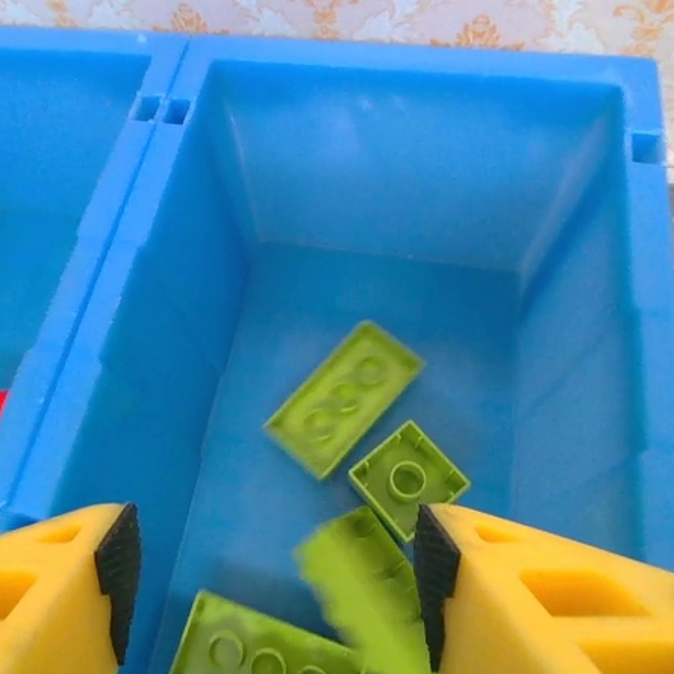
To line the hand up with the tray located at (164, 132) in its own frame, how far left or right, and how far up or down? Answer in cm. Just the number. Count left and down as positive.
+3.6, -4.0
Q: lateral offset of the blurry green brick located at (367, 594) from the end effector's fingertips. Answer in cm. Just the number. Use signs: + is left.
-3.0
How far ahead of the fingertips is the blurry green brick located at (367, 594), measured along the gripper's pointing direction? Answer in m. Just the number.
0.064
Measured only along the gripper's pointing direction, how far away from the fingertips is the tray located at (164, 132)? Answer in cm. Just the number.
12.8
